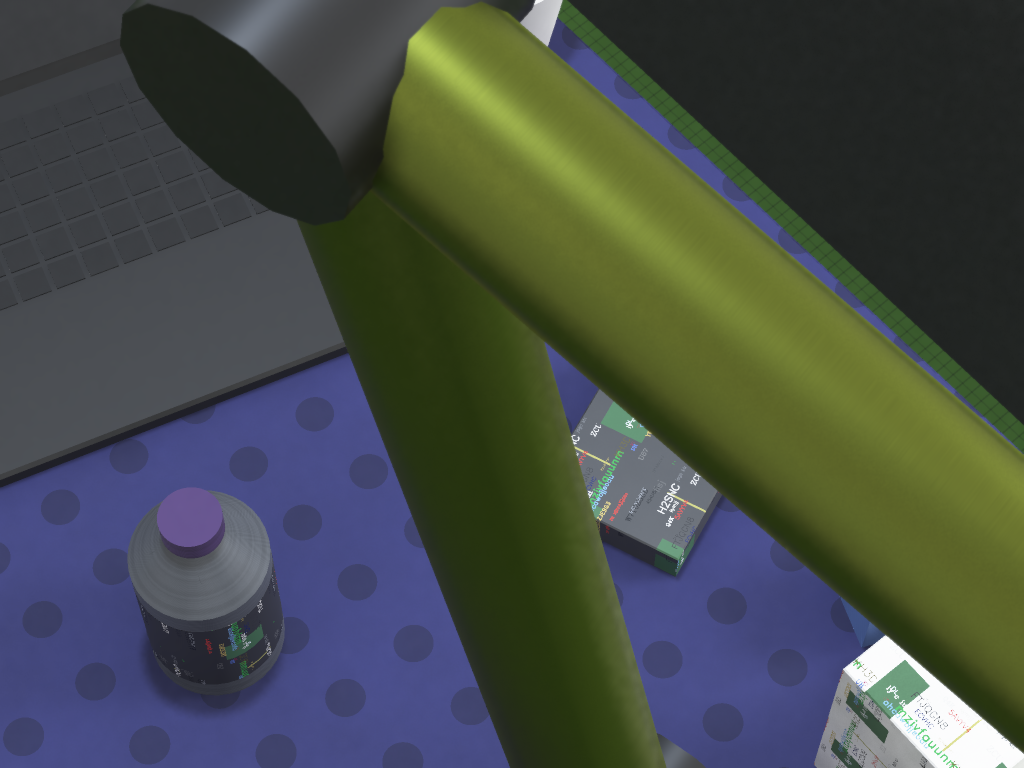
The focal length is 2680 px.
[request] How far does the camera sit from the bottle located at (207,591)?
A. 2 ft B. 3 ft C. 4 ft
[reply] C
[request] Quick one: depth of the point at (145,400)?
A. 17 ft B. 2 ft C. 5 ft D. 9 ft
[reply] C
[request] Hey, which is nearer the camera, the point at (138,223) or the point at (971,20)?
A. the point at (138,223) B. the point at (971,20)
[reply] A
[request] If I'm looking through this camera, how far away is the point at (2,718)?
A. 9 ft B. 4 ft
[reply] B
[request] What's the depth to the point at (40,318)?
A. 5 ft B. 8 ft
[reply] A
